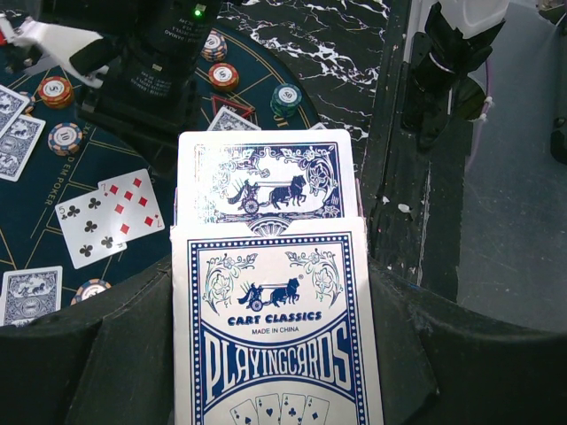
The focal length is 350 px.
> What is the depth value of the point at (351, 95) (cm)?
54.2 cm, roughly.
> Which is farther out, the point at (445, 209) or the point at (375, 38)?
That would be the point at (375, 38).
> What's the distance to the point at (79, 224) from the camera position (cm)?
42.4 cm or so.
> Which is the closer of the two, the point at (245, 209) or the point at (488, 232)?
The point at (245, 209) is nearer.
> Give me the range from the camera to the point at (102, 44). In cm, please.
About 27.8 cm from the camera.
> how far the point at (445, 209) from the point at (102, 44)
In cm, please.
Roughly 46.0 cm.
